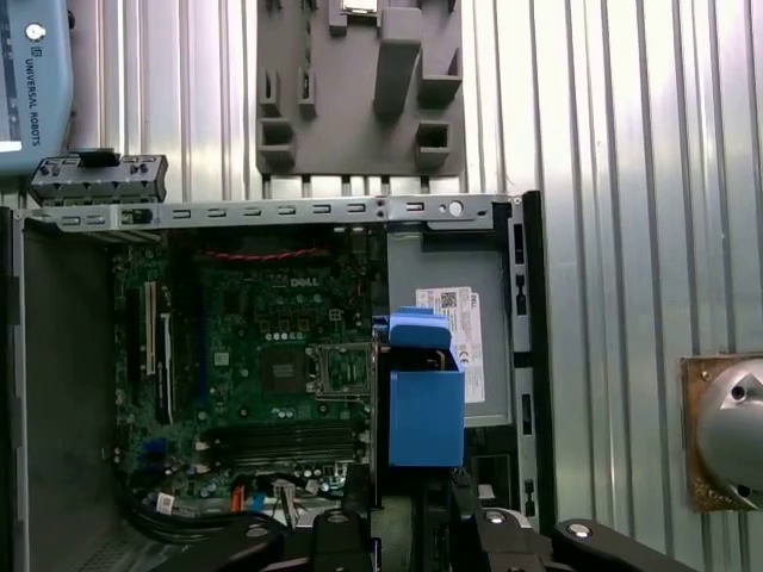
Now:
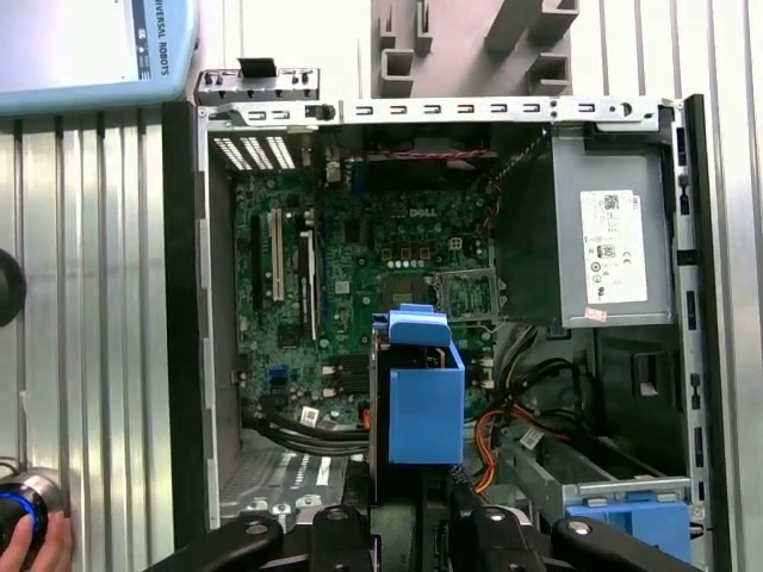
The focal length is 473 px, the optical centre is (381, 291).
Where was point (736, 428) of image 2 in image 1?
[631, 496]
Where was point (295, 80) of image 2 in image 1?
[134, 170]
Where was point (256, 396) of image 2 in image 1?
[133, 470]
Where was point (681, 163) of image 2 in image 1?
[518, 261]
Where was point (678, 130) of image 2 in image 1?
[516, 226]
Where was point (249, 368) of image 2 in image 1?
[125, 442]
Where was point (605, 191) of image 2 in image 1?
[442, 288]
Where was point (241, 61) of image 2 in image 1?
[80, 153]
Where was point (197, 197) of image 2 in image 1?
[10, 302]
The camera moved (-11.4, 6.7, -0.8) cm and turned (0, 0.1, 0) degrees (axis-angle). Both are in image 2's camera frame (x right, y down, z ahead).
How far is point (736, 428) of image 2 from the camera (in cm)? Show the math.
In image 1: (631, 496)
Lens distortion: small
Corrected for the turn = (631, 496) rotated by (0, -0.1, 0) degrees = (630, 496)
Parallax in x = 630 − 736 = -106 px
Pixels from centre = 630 − 381 = 249 px
Depth = (focal length × move right − pixels from centre × move ahead) / parallax = (473 × (-11.4) − 249 × (-0.8)) / (-106) = (-5392.2 − (-199.2)) / (-106) = -5193 / (-106) = 49.0 cm
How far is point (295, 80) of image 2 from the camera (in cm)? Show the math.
In image 1: (134, 170)
Lens distortion: small
Corrected for the turn = (134, 170) rotated by (0, -0.1, 0) degrees = (133, 170)
Parallax in x = 133 − 295 = -162 px
Pixels from centre = 133 − 381 = -248 px
Depth = (focal length × move right − pixels from centre × move ahead) / parallax = (473 × (-11.4) − (-248) × (-0.8)) / (-162) = (-5392.2 − 198.4) / (-162) = -5590.6 / (-162) = 34.5 cm
